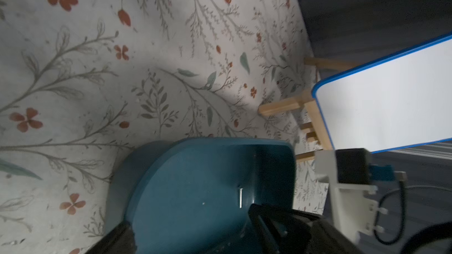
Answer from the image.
the box near (185, 177) depth from viewpoint	21.1 centimeters
the box near (185, 177) lateral side	left
